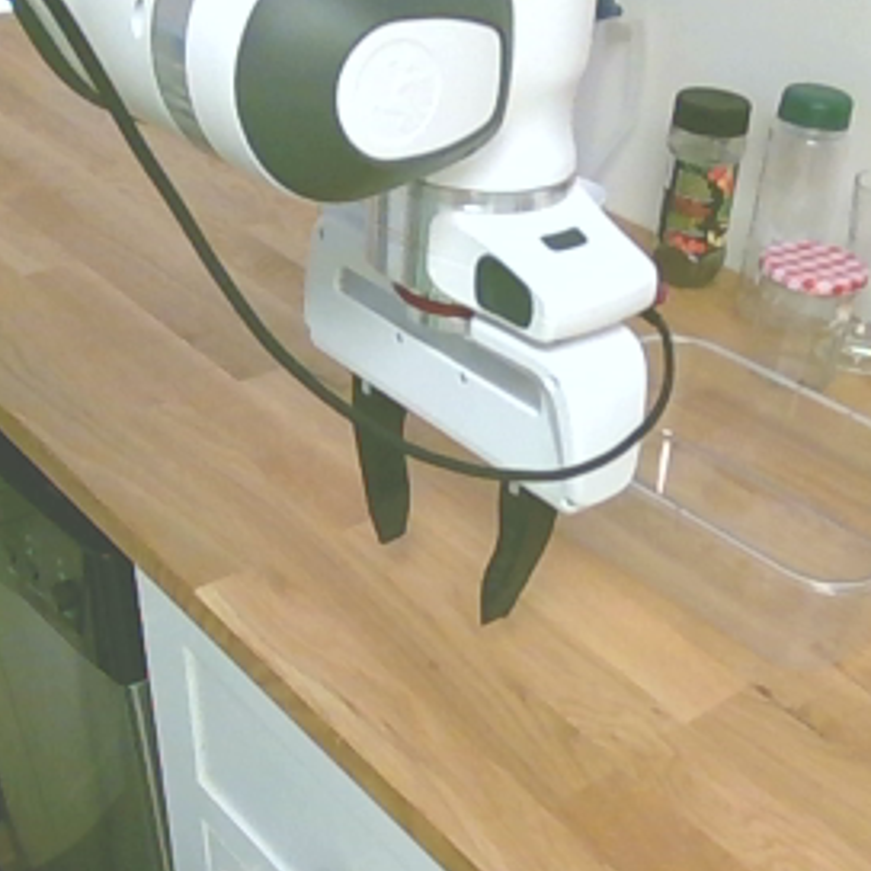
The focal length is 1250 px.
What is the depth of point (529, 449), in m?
0.545
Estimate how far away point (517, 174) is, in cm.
49.6
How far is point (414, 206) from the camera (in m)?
0.504
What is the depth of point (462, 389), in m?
0.564
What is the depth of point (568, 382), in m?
0.504
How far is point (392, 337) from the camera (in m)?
0.588
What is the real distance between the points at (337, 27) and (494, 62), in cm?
6.6
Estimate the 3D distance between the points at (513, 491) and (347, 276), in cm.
13.4
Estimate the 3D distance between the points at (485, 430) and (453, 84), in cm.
16.9
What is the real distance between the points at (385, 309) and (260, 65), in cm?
19.7
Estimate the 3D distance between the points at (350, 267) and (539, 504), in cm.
14.5
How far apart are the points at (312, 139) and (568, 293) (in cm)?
12.1
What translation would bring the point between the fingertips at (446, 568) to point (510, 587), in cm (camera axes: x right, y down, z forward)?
3.5, 1.0, -4.1
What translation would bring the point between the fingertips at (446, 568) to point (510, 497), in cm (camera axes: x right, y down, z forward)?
3.6, -3.1, -7.9
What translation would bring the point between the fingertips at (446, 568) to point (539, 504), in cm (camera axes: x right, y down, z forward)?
5.0, -2.8, -7.5
